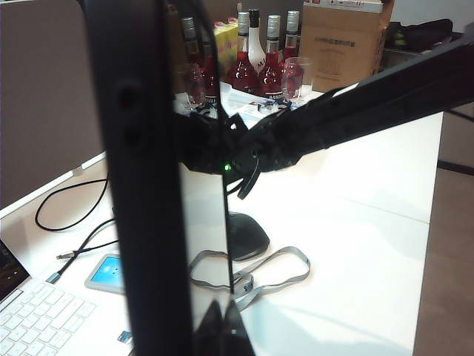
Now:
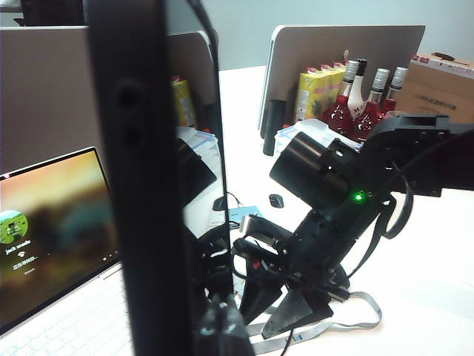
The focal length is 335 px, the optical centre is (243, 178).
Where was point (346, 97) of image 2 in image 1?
[245, 52]
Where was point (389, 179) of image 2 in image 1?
moved
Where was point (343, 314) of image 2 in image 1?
[273, 274]
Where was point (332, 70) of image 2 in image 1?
[226, 27]
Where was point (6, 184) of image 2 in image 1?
out of view
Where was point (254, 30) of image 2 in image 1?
hidden
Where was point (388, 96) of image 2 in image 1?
[287, 44]
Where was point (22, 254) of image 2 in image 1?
out of view
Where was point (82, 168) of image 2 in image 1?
out of view
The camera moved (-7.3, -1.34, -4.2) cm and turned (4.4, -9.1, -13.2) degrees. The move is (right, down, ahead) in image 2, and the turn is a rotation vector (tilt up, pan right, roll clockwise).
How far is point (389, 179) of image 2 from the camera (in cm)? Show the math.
Same point in image 1: it moved, so can't triangulate
Estimated depth ≈ 29.0 cm
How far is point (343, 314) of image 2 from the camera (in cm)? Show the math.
Same point in image 1: (273, 274)
Lens distortion: small
Without the rotation = (273, 274) rotated by (-4.4, 9.1, 13.2) degrees = (302, 316)
Disparity in x = 302 - 343 = -41 px
Pixels from centre = 302 - 243 = 59 px
Depth = (focal length * move right - pixels from centre * move ahead) / disparity = (335 * (-7.3) - 59 * (-4.2)) / (-41) = (-2445.5 - (-247.8)) / (-41) = -2197.7 / (-41) = 53.6 cm
